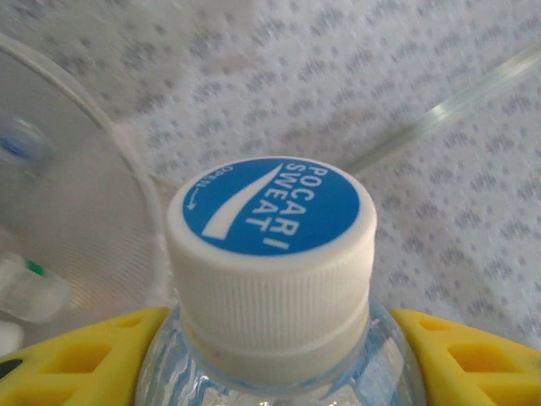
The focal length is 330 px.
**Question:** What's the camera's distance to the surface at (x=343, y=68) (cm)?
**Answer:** Looks like 56.5 centimetres.

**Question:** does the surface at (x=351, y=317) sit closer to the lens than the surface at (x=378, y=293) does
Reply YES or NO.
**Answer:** YES

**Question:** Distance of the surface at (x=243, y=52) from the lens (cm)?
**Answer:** Somewhere near 47.1 centimetres.

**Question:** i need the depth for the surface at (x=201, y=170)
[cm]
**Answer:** Roughly 69.9 centimetres.

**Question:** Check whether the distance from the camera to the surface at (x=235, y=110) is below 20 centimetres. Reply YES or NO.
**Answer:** NO

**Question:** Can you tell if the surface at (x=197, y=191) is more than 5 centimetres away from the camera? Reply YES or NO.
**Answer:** YES

